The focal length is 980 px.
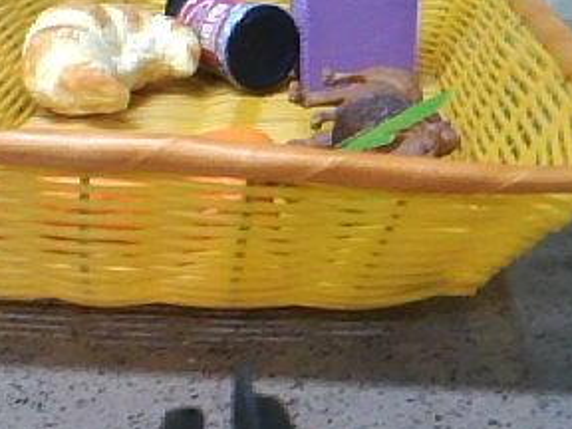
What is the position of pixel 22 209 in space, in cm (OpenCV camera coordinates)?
(-7.5, -0.1, 27.3)

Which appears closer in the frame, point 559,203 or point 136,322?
point 559,203

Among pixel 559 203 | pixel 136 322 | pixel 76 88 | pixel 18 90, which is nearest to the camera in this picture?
pixel 559 203

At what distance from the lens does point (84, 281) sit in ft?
0.953

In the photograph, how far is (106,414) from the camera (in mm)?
280

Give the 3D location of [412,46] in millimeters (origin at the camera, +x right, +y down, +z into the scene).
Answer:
(67, -89, 529)

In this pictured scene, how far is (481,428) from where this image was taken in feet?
0.916

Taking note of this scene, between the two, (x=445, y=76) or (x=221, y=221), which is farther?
(x=445, y=76)

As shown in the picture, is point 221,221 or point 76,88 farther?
point 76,88

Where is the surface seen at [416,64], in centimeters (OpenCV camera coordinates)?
(7.0, -8.1, 53.6)

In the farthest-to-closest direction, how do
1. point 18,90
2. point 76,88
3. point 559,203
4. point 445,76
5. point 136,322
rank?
point 445,76
point 18,90
point 76,88
point 136,322
point 559,203

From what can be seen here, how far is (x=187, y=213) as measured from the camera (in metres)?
0.268

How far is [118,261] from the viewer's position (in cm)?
28.5

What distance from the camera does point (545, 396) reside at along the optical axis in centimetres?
29.4

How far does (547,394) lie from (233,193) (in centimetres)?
11.3

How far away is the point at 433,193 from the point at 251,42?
0.923ft

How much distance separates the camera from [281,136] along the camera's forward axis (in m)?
0.483

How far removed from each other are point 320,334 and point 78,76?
215 mm

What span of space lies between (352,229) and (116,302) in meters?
0.078

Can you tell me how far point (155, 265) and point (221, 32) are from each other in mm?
260

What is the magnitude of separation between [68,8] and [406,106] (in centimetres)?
19.3

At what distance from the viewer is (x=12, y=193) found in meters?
0.269

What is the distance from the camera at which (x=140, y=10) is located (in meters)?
0.525
